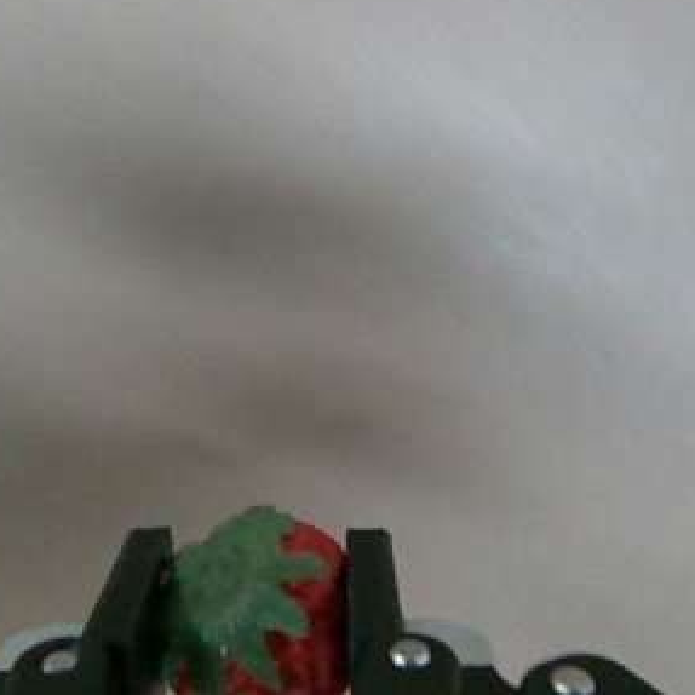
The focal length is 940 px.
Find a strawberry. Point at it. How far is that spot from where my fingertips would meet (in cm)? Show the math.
Where the fingertips would meet: at (259, 579), depth ≈ 16.4 cm
Strawberry: at (257, 592), depth ≈ 13.5 cm
Ahead = object depth - fingertip depth = 13.5 - 16.4 = -2.9 cm
Right of the fingertips ≈ 0.2 cm
Down from the fingertips ≈ -0.9 cm
Distance = √(ahead² + right² + down²) = √((-2.9)² + 0.2² + (-0.9)²) = 3.0 cm
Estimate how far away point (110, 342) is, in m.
0.25
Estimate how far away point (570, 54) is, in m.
0.24
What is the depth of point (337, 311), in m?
0.25
